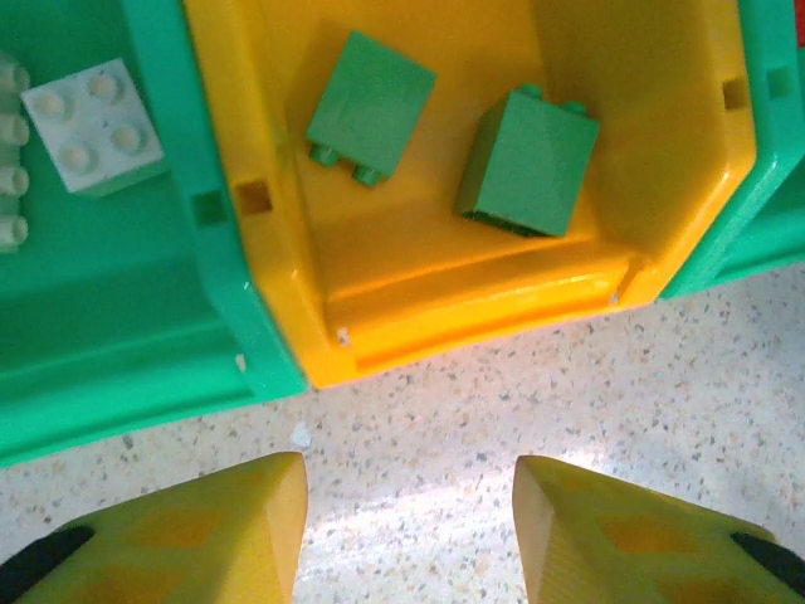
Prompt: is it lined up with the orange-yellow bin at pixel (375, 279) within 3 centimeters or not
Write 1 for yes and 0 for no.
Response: 1

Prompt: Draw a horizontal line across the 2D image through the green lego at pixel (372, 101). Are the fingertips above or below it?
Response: The fingertips appear below the green lego at pixel (372, 101) in the 2D image.

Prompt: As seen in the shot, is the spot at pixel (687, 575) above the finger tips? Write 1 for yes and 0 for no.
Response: 0.

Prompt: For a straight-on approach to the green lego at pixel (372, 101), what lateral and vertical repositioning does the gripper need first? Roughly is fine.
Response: About 1 centimeter to the left and 6 centimeters up.

